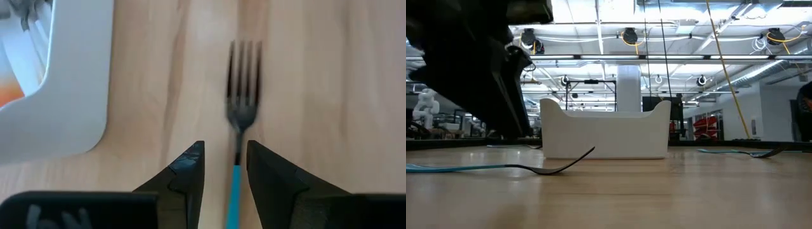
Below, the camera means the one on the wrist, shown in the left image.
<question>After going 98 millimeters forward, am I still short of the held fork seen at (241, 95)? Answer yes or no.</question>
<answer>no</answer>
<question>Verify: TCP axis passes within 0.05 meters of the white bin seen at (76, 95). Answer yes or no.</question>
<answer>no</answer>
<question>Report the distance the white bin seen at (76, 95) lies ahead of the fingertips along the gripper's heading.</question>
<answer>~3.3 centimeters</answer>
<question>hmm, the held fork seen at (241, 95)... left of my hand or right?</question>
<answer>right</answer>
